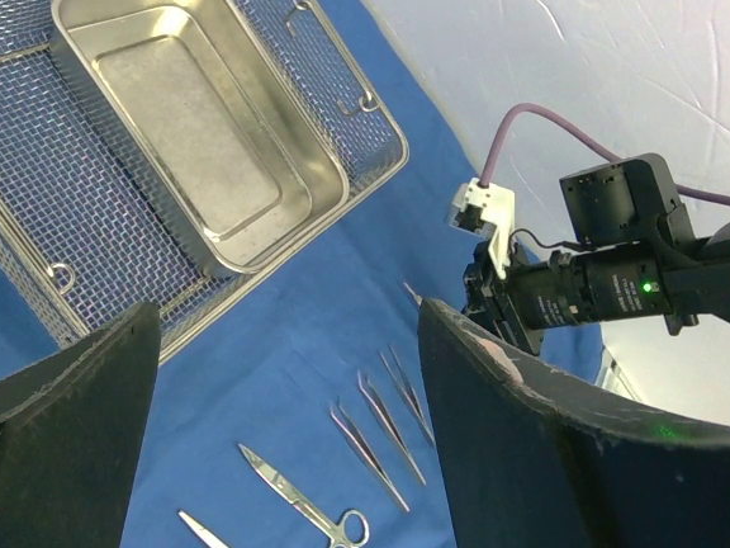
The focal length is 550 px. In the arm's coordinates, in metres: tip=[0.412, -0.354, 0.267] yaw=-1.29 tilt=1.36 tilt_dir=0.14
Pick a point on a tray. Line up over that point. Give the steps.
Tray: at (156, 47)
Spot straight below the gripper: (72, 419)
Error right in the image ≈ 0.018 m
Error up in the image ≈ 0.297 m
Image right, in the arm's axes = (cos(yaw), sin(yaw)) = (cos(-1.29), sin(-1.29)) = (0.277, -0.961)
Image up, in the arm's axes = (-sin(yaw), cos(yaw)) = (0.961, 0.277)
Move = error right × image right + error up × image up = 0.018 × (0.277, -0.961) + 0.297 × (0.961, 0.277) = (0.290, 0.065) m
Goal = tip + move = (0.412, -0.354) + (0.290, 0.065) = (0.702, -0.289) m
Length of the move = √(0.290² + 0.065²) = 0.297 m
Lined up before moving (within 0.02 m)? 0.297 ≥ 0.02, so no
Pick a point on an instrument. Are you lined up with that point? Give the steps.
Instrument: at (271, 478)
Spot straight below the gripper: (72, 419)
Error right in the image ≈ 0.147 m
Error up in the image ≈ -0.033 m
Image right, in the arm's axes = (cos(yaw), sin(yaw)) = (cos(-1.29), sin(-1.29)) = (0.277, -0.961)
Image up, in the arm's axes = (-sin(yaw), cos(yaw)) = (0.961, 0.277)
Move = error right × image right + error up × image up = 0.147 × (0.277, -0.961) + (-0.033) × (0.961, 0.277) = (0.009, -0.150) m
Goal = tip + move = (0.412, -0.354) + (0.009, -0.150) = (0.421, -0.504) m
Length of the move = √(0.009² + (-0.150)²) = 0.150 m
Lined up (within 0.02 m)? 0.150 ≥ 0.02, so no
